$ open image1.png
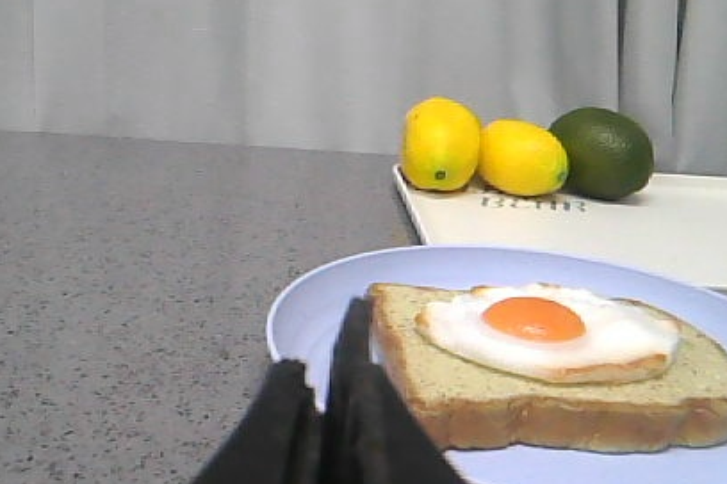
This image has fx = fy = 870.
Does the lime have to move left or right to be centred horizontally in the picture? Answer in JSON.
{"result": "left"}
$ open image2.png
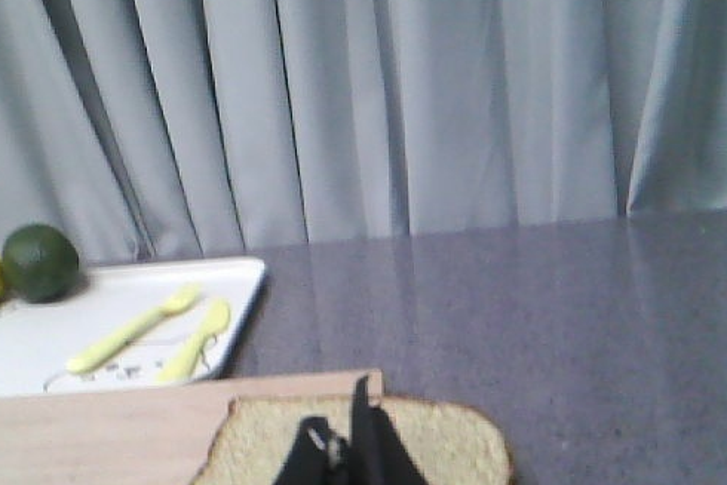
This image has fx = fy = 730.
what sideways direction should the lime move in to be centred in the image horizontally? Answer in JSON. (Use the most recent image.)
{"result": "right"}
